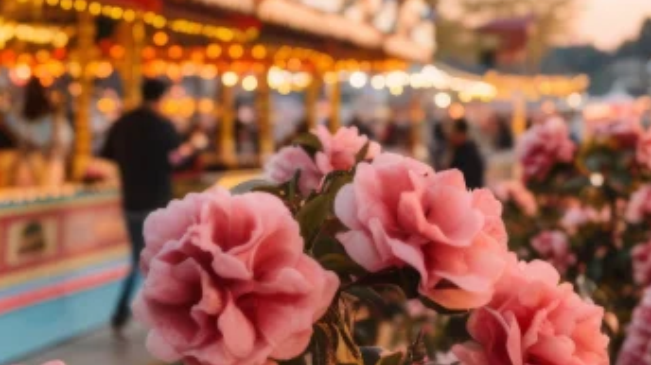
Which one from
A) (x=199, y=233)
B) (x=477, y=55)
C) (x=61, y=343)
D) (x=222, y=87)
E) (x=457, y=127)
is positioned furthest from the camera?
(x=477, y=55)

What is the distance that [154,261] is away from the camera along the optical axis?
5.06ft

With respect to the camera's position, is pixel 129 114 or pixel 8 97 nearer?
pixel 129 114

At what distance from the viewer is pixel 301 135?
2116mm

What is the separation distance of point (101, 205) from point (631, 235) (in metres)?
5.58

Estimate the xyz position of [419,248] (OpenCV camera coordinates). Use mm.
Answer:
(107, 75, 1564)

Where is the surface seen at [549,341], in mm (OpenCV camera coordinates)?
(268, 190, 1637)

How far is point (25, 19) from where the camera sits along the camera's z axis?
11.9 m

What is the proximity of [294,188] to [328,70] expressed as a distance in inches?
746

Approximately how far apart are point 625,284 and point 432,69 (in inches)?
716

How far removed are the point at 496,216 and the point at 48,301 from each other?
7.74 meters

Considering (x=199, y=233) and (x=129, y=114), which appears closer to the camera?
(x=199, y=233)

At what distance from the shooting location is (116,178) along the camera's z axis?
11.4 metres

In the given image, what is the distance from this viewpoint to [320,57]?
18977 millimetres

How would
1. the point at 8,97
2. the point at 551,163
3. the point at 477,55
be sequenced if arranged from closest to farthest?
the point at 551,163 < the point at 8,97 < the point at 477,55

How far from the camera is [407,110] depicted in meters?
40.8

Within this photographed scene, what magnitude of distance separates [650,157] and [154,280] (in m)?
4.25

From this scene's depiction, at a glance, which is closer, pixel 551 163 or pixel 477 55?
pixel 551 163

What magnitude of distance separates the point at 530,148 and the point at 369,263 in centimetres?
424

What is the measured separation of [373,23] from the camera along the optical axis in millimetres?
18364

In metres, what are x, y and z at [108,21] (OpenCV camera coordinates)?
(-1.92, -1.42, 12.13)

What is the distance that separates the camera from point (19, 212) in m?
8.76

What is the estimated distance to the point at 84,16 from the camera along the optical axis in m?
11.5
